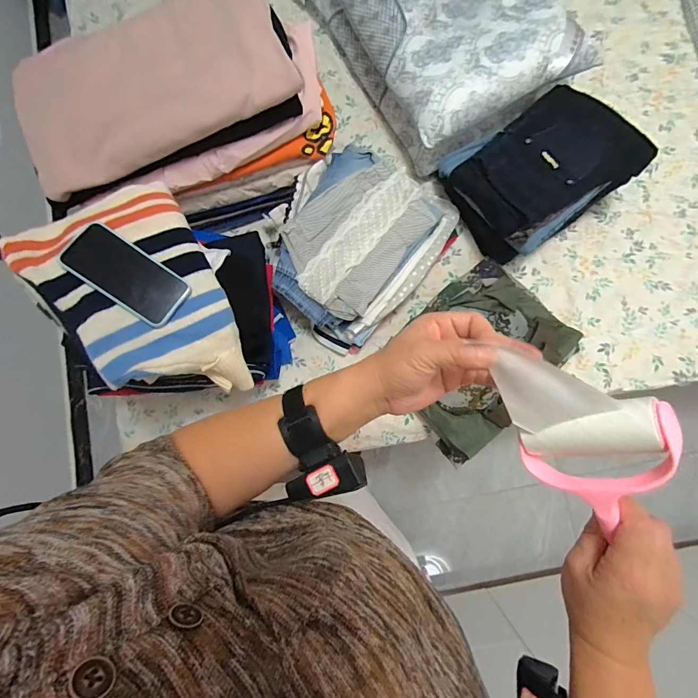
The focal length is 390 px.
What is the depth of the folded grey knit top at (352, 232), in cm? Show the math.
Edge pixels: (404, 172), (305, 294)
Physical size parallel to the image plane ≈ 33.0 cm
Size in the image = √((404 − 305)² + (294 − 172)²) = 157 px
Distance = focal length × physical size / size in the image = 390 × 33.0 / 157 = 82.0 cm
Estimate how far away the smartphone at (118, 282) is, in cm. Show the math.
Edge pixels: (73, 240), (178, 309)
Physical size parallel to the image plane ≈ 18.5 cm
Size in the image = √((178 − 73)² + (309 − 240)²) = 126 px
Distance = focal length × physical size / size in the image = 390 × 18.5 / 126 = 57.3 cm
